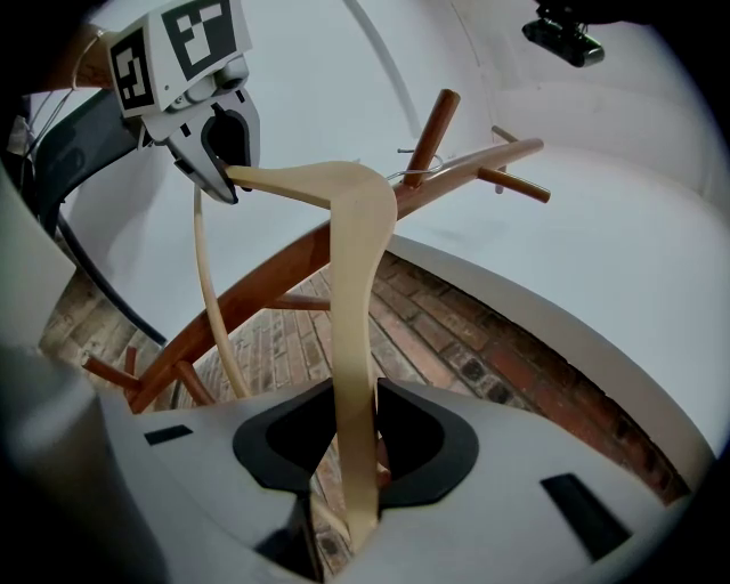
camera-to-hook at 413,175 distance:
12.8 cm
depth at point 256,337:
64.3 cm
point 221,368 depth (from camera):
58.7 cm
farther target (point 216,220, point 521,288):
Point 216,220
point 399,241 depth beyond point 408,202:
33.0 cm
